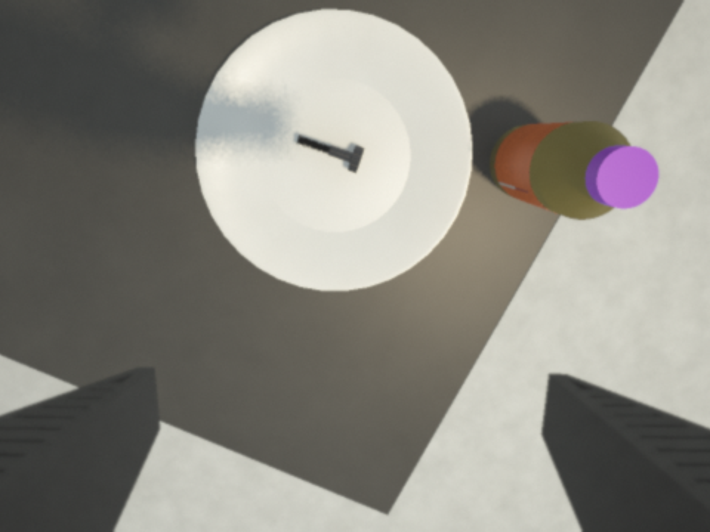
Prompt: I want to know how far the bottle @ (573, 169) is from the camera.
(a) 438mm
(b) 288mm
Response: b

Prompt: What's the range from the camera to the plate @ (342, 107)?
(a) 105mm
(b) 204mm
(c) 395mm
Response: c

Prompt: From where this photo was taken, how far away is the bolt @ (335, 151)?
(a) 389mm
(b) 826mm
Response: a

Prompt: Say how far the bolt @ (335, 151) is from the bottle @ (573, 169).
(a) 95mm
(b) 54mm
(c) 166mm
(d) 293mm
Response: c

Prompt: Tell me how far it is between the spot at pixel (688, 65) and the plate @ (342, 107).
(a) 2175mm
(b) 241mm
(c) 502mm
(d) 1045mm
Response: d

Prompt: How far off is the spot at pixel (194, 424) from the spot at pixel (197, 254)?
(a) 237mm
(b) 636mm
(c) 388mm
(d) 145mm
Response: d

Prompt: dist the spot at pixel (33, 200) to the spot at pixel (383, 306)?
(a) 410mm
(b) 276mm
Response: b

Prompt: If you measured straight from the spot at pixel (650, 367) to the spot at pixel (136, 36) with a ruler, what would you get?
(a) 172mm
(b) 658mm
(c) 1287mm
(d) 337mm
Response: c

